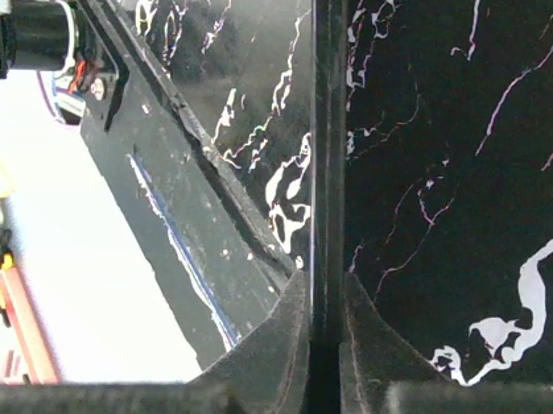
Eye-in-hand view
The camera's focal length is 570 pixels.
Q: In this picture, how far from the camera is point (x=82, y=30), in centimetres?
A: Its depth is about 53.4 cm.
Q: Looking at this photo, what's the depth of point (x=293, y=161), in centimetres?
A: Close to 32.5 cm.
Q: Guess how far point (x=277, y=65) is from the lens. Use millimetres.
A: 327 mm, roughly.
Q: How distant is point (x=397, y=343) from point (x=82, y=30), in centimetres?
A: Around 51.3 cm, point to point.
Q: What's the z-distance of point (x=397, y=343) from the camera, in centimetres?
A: 9.6 cm, roughly.
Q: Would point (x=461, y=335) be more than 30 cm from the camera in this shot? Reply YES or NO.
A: NO
